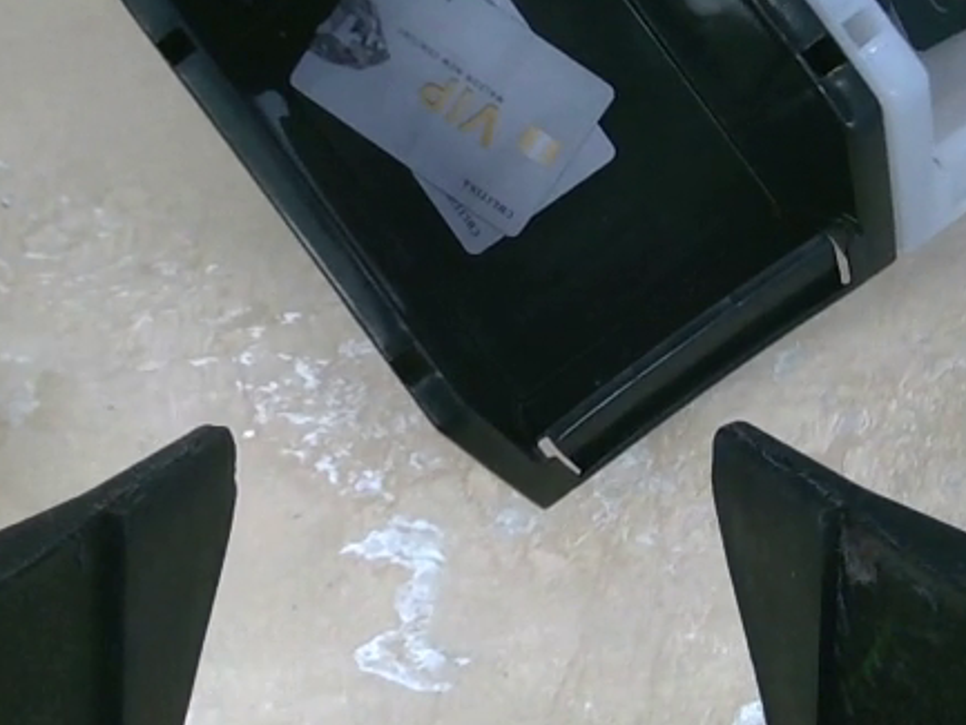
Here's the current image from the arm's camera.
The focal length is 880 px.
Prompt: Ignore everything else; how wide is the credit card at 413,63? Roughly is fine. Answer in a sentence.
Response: To fit around the credit card at 413,63, the fingers should spread 0.05 meters.

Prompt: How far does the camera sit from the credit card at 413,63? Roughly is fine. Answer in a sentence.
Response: Seen from the camera, the credit card at 413,63 lies at a depth of 0.27 meters.

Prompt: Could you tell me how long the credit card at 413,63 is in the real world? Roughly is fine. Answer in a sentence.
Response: The longest visible dimension of the credit card at 413,63 is 0.09 meters.

